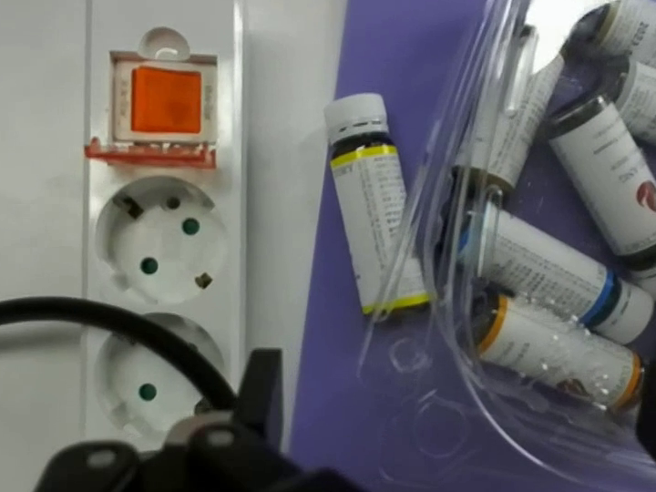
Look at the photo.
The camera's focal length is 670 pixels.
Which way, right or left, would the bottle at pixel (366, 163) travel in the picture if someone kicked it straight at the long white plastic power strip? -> left
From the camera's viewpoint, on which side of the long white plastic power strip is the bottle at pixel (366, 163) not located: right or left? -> left
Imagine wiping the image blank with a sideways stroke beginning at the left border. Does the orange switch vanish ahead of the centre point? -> yes
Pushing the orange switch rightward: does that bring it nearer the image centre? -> yes
